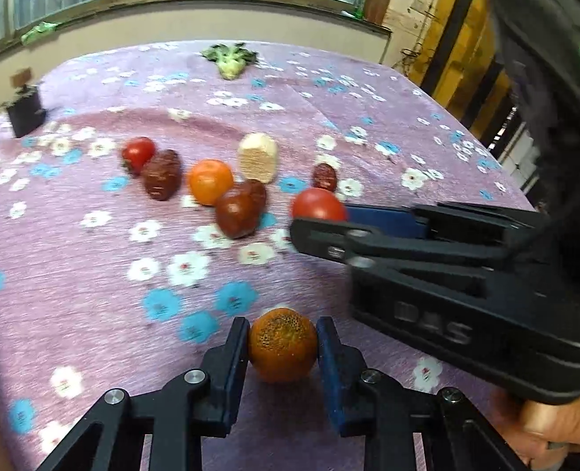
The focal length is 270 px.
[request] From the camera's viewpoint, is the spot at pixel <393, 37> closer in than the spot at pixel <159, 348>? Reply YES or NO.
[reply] NO
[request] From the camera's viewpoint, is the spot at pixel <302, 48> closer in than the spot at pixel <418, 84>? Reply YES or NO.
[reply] YES
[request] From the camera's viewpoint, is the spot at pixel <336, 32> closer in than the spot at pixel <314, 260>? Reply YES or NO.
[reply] NO
